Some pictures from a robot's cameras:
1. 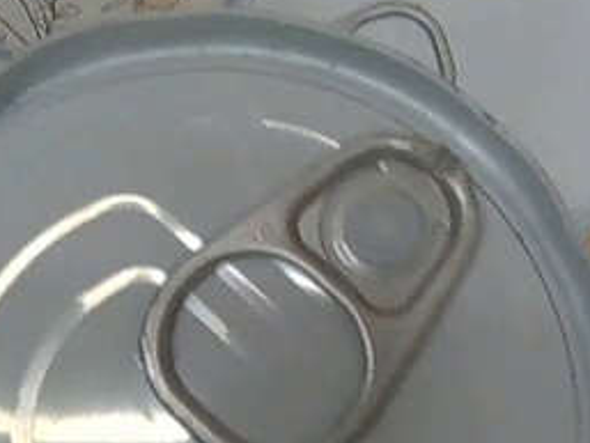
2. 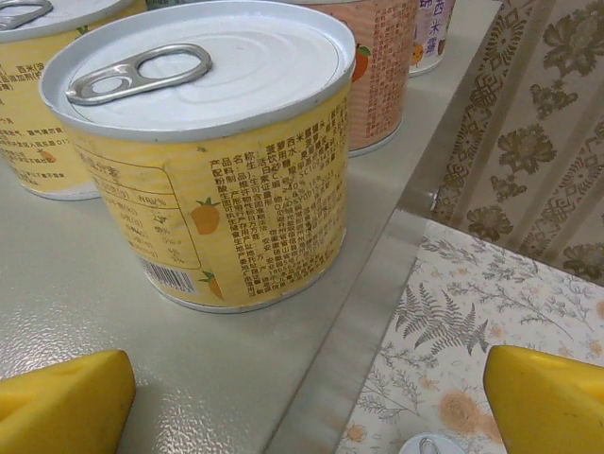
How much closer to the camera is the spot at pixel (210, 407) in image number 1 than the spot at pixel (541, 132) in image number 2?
37.7 centimetres
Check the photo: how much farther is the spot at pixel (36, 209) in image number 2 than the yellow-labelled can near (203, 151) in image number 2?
~7.2 centimetres
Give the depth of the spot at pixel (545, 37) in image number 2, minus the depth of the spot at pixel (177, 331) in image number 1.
31.3 centimetres
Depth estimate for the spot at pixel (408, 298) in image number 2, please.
~51.0 centimetres
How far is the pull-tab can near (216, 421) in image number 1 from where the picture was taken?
~7.4 centimetres
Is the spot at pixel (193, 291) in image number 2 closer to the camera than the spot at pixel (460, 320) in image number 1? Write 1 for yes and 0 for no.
0
